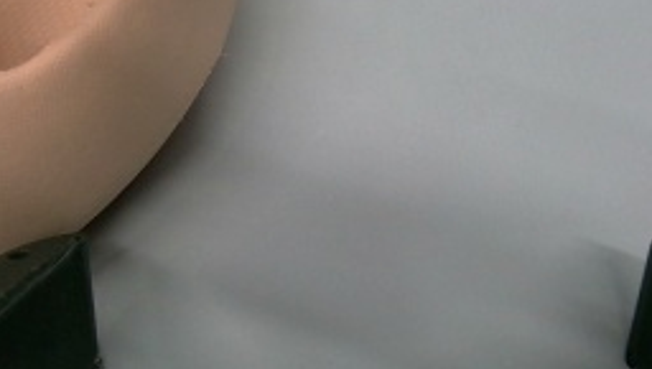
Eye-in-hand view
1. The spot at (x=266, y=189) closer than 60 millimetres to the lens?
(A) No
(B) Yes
(A) No
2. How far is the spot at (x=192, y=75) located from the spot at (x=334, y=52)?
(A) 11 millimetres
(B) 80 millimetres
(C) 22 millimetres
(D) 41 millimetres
(D) 41 millimetres
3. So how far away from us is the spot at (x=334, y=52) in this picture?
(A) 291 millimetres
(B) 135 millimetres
(B) 135 millimetres
